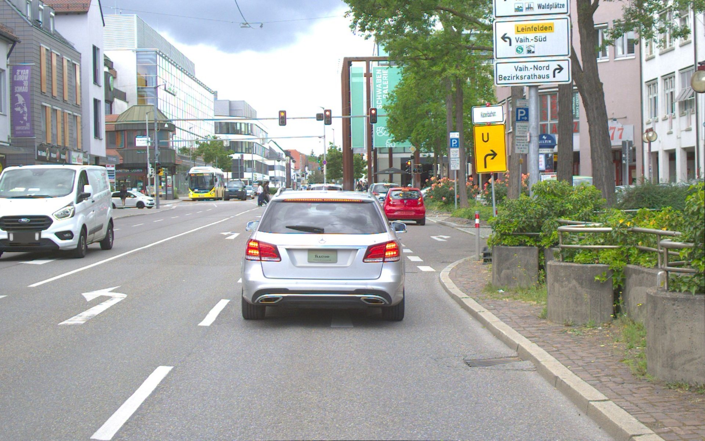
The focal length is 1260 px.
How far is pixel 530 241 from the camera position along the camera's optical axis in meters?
17.3

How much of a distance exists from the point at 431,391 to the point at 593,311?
12.7 ft

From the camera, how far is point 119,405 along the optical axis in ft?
28.6

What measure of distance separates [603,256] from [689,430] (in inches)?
218

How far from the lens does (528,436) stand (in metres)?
7.80

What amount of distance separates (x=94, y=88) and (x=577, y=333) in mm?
63870

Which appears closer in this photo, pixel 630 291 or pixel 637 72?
pixel 630 291

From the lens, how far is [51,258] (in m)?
25.3

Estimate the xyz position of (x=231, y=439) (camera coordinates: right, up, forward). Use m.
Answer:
(-0.72, -1.34, 7.59)

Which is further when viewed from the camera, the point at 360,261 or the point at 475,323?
the point at 475,323

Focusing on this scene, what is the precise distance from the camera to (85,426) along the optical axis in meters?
7.95

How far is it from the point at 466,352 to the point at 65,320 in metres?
4.74

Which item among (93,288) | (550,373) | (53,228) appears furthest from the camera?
(53,228)

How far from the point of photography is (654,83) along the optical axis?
69.4 m

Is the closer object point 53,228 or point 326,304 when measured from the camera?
point 326,304

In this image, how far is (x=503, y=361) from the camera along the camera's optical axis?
11199mm

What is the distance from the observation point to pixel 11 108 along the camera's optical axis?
179 feet

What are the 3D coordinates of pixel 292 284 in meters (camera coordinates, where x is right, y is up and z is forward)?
(-0.60, -0.70, 12.96)

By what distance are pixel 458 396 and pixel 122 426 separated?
2.57 metres

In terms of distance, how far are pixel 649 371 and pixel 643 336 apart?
160cm

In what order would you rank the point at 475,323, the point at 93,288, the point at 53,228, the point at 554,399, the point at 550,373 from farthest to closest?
the point at 53,228
the point at 93,288
the point at 475,323
the point at 550,373
the point at 554,399

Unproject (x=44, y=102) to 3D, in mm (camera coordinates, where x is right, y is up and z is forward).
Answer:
(-14360, 5286, 59040)

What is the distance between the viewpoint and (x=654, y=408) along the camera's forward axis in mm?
8145
